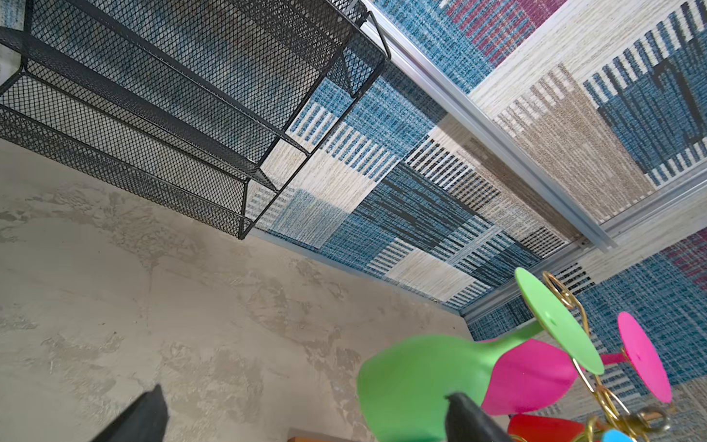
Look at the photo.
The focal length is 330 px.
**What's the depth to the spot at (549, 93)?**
58.3 centimetres.

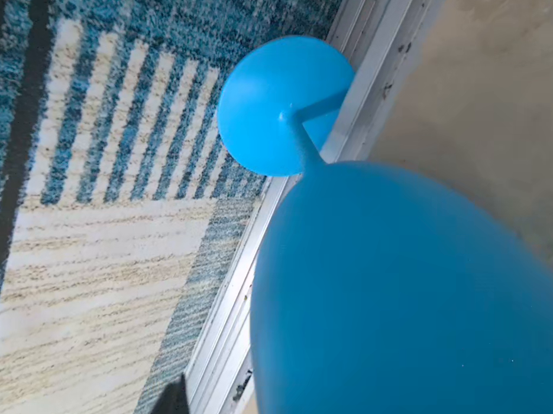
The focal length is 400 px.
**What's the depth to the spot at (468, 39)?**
14.0 centimetres.

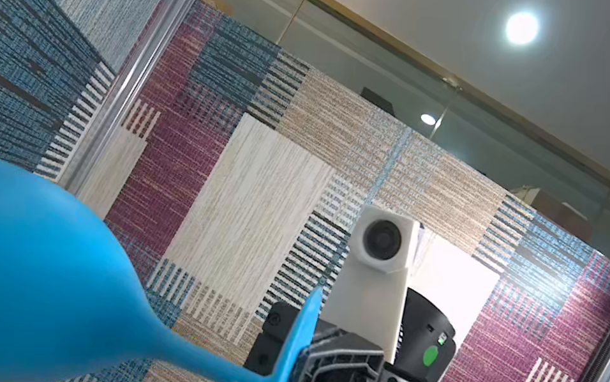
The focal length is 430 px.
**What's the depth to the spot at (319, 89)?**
83.9 centimetres.

